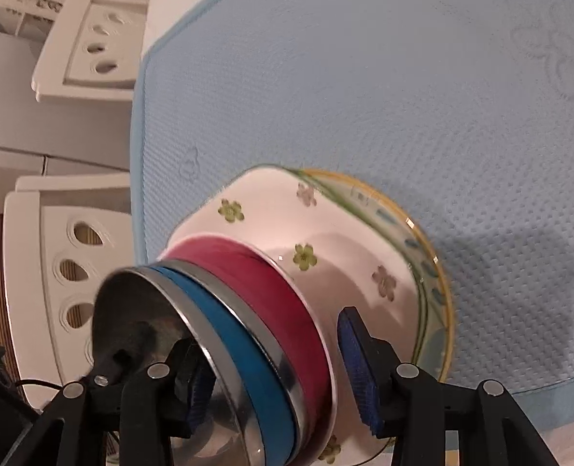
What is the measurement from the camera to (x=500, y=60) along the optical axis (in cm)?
12.6

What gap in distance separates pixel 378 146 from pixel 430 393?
0.146 metres

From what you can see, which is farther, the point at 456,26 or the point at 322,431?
the point at 456,26

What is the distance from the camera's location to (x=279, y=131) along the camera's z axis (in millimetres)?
212

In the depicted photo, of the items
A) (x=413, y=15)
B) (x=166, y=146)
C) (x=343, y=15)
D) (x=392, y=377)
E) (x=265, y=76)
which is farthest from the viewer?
(x=166, y=146)

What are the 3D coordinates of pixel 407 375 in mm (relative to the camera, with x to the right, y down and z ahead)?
(35, 41, 73)

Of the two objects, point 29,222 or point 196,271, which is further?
point 29,222

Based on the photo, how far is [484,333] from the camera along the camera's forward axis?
5.24 inches

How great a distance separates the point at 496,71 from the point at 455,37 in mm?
37

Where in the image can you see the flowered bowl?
(324, 234)

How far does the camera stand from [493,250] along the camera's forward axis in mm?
135

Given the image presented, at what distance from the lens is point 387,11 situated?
165mm

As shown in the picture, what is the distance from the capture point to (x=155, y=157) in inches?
11.72

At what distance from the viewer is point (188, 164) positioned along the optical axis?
266 mm

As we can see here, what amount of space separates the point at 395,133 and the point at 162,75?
29.1 cm

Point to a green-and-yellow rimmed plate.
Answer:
[435, 282]

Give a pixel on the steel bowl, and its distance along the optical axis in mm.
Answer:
(160, 331), 129 mm

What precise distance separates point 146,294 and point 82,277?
1.030ft

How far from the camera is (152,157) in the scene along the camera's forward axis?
0.988 feet

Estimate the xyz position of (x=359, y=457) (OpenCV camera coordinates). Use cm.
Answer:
(3.8, 11.3, 11.4)
